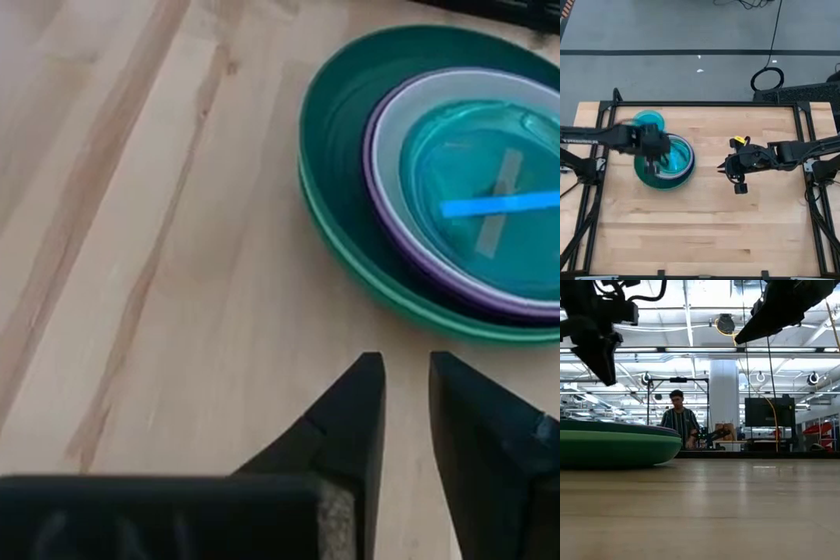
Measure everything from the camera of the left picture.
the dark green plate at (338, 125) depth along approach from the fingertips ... 239 mm
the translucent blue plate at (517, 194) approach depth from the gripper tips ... 237 mm
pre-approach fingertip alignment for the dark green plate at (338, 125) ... left by 21 mm, up by 38 mm
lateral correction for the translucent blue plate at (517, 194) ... right
